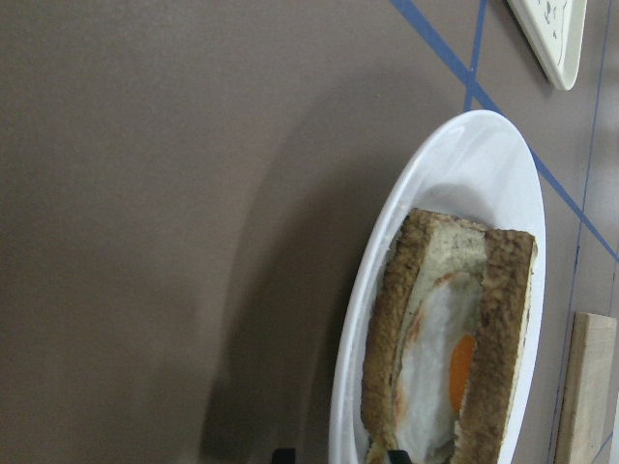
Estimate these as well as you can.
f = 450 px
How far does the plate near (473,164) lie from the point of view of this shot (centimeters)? 21.7
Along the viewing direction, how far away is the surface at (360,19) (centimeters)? 17.9
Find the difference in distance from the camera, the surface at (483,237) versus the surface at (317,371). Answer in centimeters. 2.8
